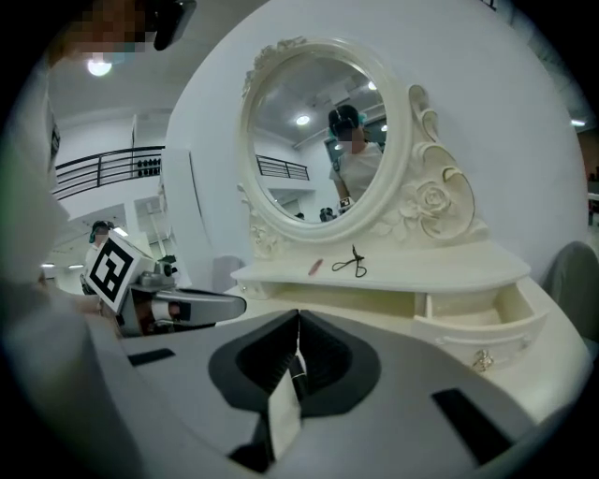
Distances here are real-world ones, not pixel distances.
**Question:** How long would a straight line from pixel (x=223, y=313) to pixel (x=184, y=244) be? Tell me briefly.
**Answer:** approx 43.1 inches

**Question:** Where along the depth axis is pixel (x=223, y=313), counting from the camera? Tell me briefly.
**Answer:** About 5.4 inches from the camera.

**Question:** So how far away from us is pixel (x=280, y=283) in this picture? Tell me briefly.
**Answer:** About 17.6 inches.

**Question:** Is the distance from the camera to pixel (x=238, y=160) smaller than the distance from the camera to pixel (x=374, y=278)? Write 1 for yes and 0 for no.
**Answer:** 0

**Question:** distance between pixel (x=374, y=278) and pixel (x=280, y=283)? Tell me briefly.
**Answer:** 12.4 inches

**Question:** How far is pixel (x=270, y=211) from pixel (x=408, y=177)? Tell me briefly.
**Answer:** About 15.0 inches, straight-line.

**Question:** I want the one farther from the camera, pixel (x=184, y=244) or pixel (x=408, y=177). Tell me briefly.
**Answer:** pixel (x=184, y=244)

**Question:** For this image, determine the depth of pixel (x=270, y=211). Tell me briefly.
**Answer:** About 17.5 inches.

